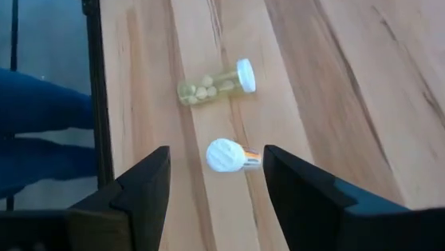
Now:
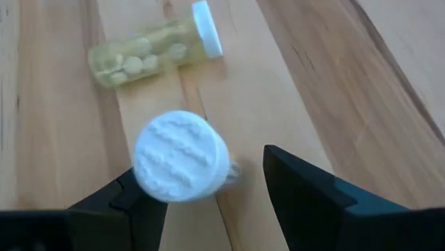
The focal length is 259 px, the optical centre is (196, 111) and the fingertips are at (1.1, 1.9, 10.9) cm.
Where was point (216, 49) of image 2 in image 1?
[250, 89]
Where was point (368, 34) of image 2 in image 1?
[350, 83]
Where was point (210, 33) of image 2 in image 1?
[247, 81]
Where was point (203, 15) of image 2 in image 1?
[243, 70]
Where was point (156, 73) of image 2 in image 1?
[215, 99]
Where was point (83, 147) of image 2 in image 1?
[171, 138]
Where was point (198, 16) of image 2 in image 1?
[240, 71]
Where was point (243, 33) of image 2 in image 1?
[269, 75]
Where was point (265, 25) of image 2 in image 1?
[284, 70]
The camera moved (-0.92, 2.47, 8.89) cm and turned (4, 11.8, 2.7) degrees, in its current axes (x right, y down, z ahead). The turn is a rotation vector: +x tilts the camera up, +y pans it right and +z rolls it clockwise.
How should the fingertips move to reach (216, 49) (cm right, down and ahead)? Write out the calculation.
In image 1: (250, 89)
Lens distortion: small
With the camera's turn undone = (250, 89) rotated by (-4, -11.8, -2.7) degrees = (195, 106)
Shift in y = 106 - 49 = 57 px
Pixels from centre = 106 - 111 = -5 px
Depth = (focal length × move down - pixels from centre × move ahead) / shift = (259 × 2.47 - (-5) × 8.89) / 57 = (639.73 - (-44.45)) / 57 = 684.18 / 57 = 12.0 cm
Right of the camera = (x - centre x) × depth / focal length = (216 - 196) × 12.0 / 259 = 0.9 cm
Down from the camera = (y - centre y) × depth / focal length = (49 - 111) × 12.0 / 259 = -2.9 cm
Offset = (right, down, depth) - fingertips = (0.9, -2.9, 12.0) - (1.1, 1.9, 10.9) = (-0.2, -4.8, 1.1) cm
Would the fingertips close on that exact spot? no
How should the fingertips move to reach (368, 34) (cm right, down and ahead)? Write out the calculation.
In image 1: (350, 83)
Lens distortion: small
With the camera's turn undone = (350, 83) rotated by (-4, -11.8, -2.7) degrees = (283, 98)
Shift in x = 283 - 368 = -85 px
Pixels from centre = 283 - 196 = 87 px
Depth = (focal length × move right - pixels from centre × move ahead) / shift = (259 × (-0.92) - 87 × 8.89) / (-85) = (-238.28 - 773.43) / (-85) = -1011.71 / (-85) = 11.9 cm
Right of the camera = (x - centre x) × depth / focal length = (368 - 196) × 11.9 / 259 = 7.9 cm
Down from the camera = (y - centre y) × depth / focal length = (34 - 111) × 11.9 / 259 = -3.5 cm
Offset = (right, down, depth) - fingertips = (7.9, -3.5, 11.9) - (1.1, 1.9, 10.9) = (6.8, -5.4, 1.0) cm
Would the fingertips close on that exact spot? no
